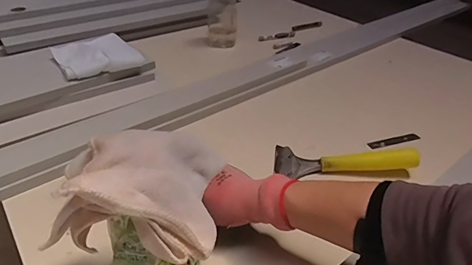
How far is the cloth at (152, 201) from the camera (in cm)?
29.1
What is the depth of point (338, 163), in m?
0.54
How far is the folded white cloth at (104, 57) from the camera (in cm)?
74.2
